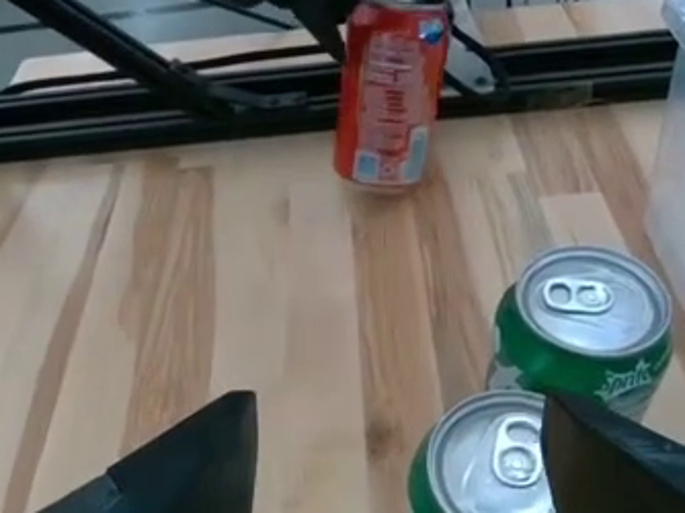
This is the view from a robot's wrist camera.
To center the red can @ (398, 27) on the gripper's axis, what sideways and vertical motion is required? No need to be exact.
To center the red can @ (398, 27) on the tool axis, the gripper moves 0.03 m right and 0.07 m up.
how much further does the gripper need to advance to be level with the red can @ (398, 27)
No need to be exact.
In the pointing direction, the distance still to close between the jaws and the red can @ (398, 27) is 0.33 m.
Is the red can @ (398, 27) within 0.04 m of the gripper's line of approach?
no
